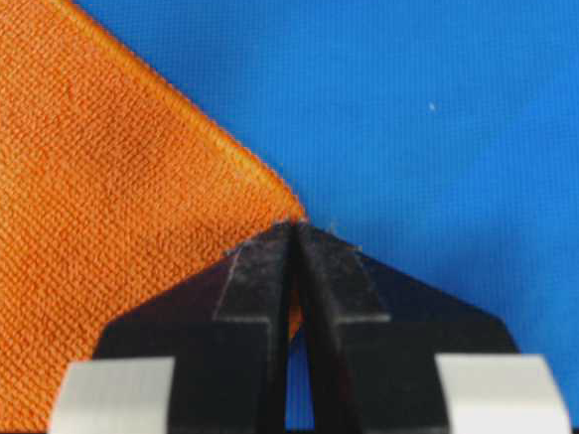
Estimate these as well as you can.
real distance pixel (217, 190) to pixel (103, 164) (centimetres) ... 2.8
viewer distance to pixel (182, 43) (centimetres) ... 16.7
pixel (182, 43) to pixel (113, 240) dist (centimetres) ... 5.5
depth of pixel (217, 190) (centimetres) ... 15.3
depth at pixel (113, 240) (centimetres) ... 15.0
